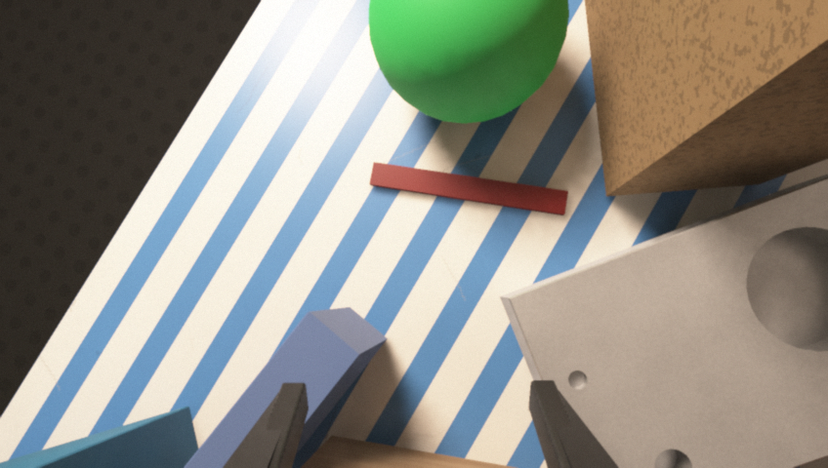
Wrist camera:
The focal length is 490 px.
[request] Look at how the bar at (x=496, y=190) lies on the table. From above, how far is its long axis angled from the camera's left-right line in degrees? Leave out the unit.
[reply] 10
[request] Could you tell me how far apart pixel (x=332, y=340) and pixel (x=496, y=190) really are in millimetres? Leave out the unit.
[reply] 87
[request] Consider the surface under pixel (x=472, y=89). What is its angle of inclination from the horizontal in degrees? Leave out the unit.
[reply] 63
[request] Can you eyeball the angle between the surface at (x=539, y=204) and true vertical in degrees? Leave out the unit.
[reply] 89
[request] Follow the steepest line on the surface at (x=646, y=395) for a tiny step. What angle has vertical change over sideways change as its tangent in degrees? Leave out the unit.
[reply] 0
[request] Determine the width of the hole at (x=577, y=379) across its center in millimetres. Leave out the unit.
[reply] 5
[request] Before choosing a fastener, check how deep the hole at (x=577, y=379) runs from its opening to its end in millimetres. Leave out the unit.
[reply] 4
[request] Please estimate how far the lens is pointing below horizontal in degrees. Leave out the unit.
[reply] 81
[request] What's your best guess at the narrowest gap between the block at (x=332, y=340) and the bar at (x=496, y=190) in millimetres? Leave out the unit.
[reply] 49
